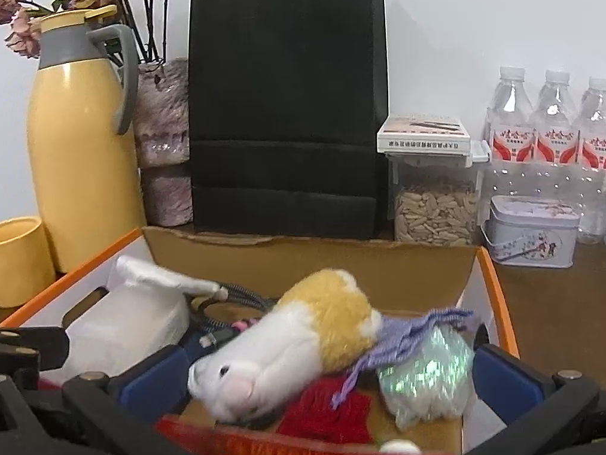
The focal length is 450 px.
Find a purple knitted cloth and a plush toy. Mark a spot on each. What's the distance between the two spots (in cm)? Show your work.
Purple knitted cloth: at (405, 330), depth ~ 26.4 cm
Plush toy: at (298, 336), depth ~ 25.3 cm
Offset in the image plane ~ 6.4 cm
Depth offset = 26.4 - 25.3 = 1.1 cm
Distance = sqrt(offset in the image plane**2 + depth offset**2) = sqrt(6.4**2 + 1.1**2) = 6.5 cm
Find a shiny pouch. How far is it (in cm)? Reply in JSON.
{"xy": [423, 372], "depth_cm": 25.3}
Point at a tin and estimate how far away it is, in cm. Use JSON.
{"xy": [534, 237], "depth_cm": 47.7}
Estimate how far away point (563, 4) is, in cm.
48.6
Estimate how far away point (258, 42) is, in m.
0.508
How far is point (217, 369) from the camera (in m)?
0.245
